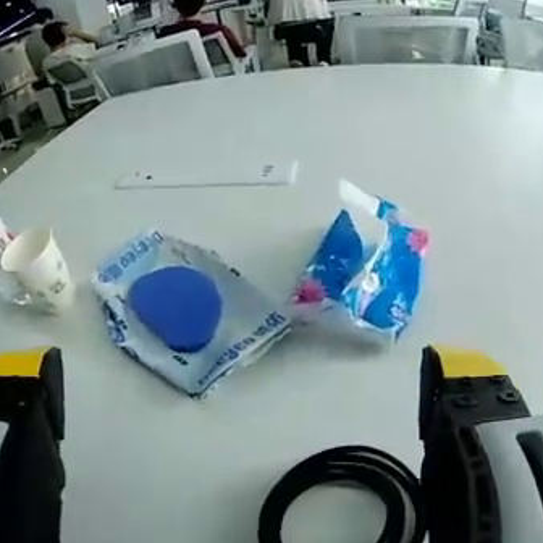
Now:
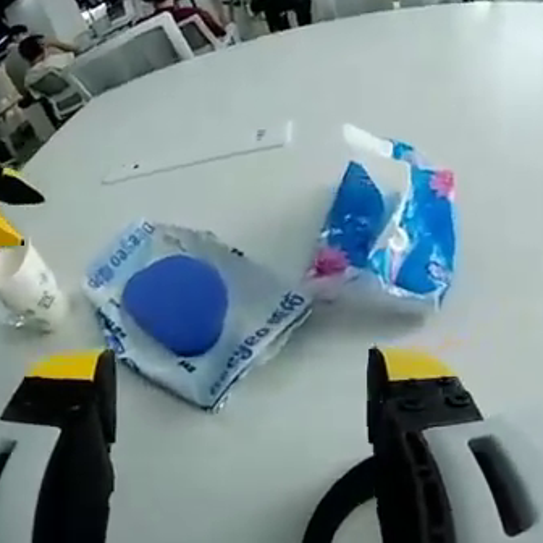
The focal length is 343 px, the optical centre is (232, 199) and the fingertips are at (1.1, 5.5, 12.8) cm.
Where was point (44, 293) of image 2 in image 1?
[57, 279]
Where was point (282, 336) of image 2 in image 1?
[264, 346]
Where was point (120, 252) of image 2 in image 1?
[129, 255]
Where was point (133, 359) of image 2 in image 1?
[133, 348]
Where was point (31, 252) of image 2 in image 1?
[51, 242]
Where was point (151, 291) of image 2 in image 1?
[154, 293]
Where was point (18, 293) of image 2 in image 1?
[34, 275]
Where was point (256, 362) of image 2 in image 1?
[240, 363]
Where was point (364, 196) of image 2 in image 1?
[348, 241]
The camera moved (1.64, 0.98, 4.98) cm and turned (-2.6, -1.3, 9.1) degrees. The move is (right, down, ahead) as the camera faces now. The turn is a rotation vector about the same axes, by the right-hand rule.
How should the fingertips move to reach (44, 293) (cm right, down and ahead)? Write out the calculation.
Same point in image 1: (57, 279)
Lens distortion: too large to triangulate
Depth: about 28.7 cm
Right of the camera: about -18.3 cm
Down from the camera: about 9.1 cm
Offset = (right, down, depth) - fingertips = (-18.3, 9.1, 28.7) - (1.1, 5.5, 12.8) = (-19.4, 3.6, 15.9) cm
If I closed now, would that point be between the fingertips? no
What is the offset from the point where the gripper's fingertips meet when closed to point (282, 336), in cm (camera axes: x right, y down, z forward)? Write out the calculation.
Same point in image 1: (264, 346)
Lens distortion: too large to triangulate
Depth: about 21.3 cm
Right of the camera: about 3.2 cm
Down from the camera: about 9.1 cm
Offset = (right, down, depth) - fingertips = (3.2, 9.1, 21.3) - (1.1, 5.5, 12.8) = (2.1, 3.6, 8.5) cm
If I closed now, would that point be between the fingertips? no
